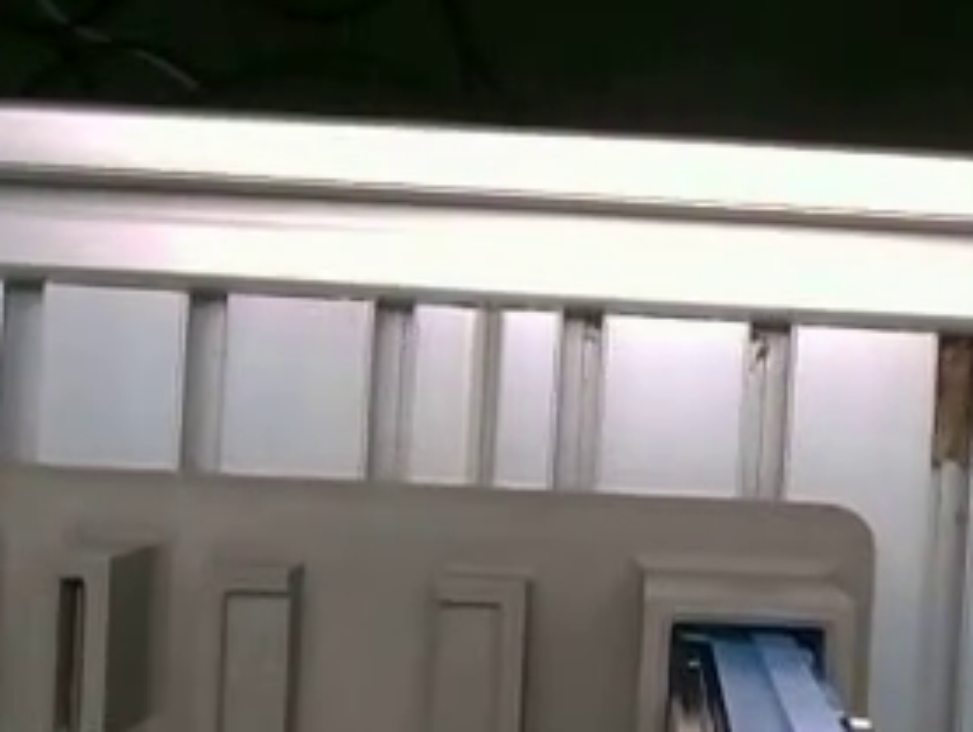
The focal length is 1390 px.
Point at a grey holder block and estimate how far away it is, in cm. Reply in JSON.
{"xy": [477, 667], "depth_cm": 27.6}
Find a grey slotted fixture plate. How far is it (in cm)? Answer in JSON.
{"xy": [362, 702], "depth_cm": 28.2}
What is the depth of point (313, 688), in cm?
28.2
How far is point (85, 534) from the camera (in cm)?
28.0
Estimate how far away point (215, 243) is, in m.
0.292
